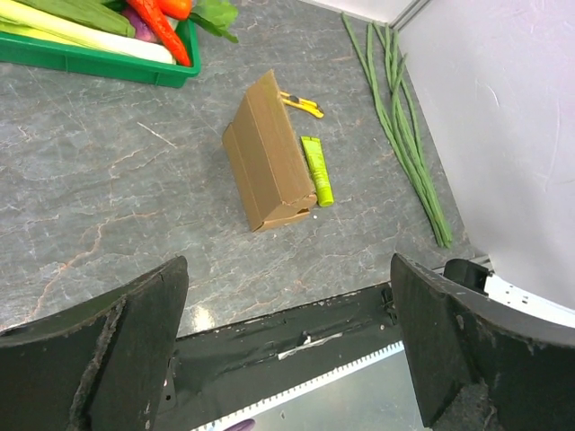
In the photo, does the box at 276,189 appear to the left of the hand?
yes
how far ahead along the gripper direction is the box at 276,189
258 millimetres
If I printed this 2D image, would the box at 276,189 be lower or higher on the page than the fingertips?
higher
